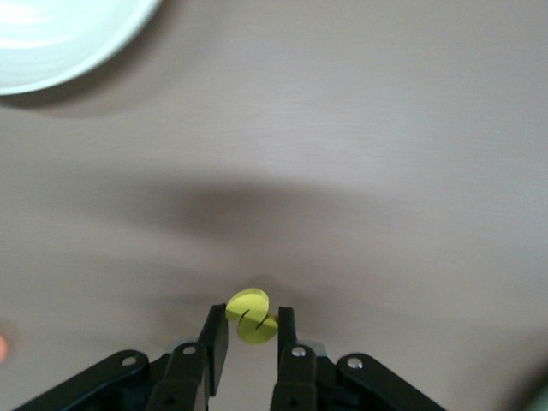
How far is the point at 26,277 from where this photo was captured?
0.662 ft

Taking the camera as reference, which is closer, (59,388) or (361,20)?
(59,388)

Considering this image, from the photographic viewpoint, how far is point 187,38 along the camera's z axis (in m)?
0.185

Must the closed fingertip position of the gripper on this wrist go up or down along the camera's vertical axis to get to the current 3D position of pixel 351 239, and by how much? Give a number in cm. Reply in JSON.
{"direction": "up", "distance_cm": 4.0}

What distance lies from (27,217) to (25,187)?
0.061 ft

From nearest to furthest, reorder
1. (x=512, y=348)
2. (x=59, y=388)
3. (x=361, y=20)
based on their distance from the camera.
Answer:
(x=59, y=388) < (x=361, y=20) < (x=512, y=348)

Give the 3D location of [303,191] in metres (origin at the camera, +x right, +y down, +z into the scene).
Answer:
(0.016, -0.009, 0.195)

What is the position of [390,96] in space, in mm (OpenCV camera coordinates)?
(65, -63, 188)

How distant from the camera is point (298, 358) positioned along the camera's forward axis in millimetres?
113

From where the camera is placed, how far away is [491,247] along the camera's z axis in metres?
0.198

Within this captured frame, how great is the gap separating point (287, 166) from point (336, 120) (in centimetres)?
3.9

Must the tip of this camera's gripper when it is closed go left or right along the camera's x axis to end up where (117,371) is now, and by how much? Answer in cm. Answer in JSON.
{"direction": "left", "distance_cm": 4.0}

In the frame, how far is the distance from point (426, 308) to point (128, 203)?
0.192 meters

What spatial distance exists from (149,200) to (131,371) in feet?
0.363

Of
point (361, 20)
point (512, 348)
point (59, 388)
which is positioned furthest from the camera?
point (512, 348)

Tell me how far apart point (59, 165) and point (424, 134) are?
0.702 feet

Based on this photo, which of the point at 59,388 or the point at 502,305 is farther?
the point at 502,305

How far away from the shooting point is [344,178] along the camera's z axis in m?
0.194

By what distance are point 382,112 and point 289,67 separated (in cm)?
5.9

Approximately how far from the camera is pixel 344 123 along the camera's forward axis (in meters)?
0.190

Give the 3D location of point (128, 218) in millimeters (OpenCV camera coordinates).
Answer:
(-88, 7, 197)

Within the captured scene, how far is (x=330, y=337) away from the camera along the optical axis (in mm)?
206

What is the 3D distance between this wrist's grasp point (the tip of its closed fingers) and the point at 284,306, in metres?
0.043

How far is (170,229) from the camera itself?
0.198 m

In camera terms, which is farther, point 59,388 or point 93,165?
point 93,165

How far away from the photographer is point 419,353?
20.7 cm

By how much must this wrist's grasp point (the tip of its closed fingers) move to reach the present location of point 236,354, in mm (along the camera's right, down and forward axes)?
(-14, 33, 43)
